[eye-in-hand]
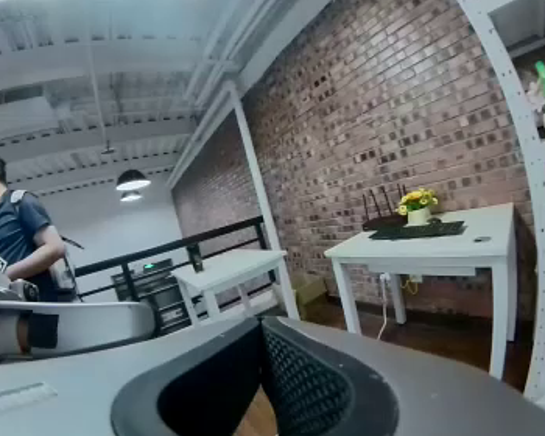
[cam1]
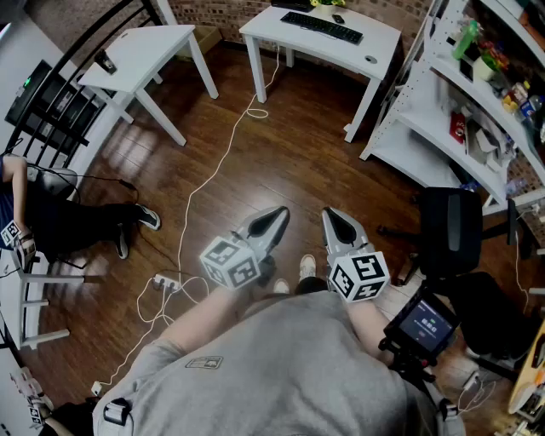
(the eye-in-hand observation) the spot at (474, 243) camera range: 68 cm
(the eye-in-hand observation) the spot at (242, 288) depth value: 220 cm
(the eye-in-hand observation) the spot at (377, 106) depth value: 133 cm
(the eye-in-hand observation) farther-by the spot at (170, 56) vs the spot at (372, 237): 80 cm
